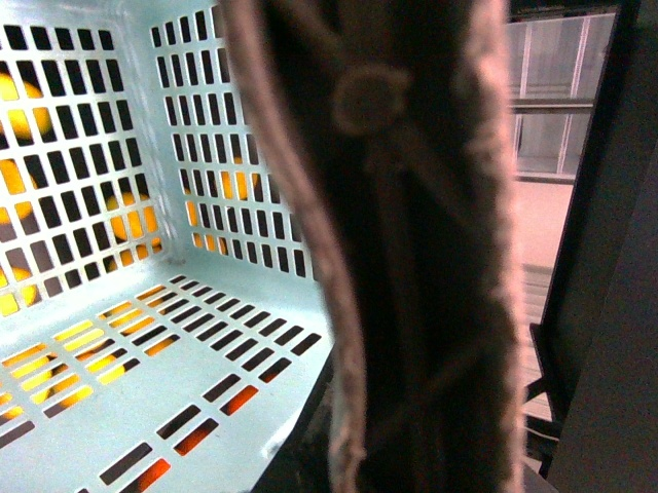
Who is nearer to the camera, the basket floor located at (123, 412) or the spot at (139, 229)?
the basket floor located at (123, 412)
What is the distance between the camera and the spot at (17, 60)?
around 23.8 centimeters
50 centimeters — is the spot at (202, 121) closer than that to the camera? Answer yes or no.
yes
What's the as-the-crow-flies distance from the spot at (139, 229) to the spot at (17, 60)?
around 13.1 centimeters
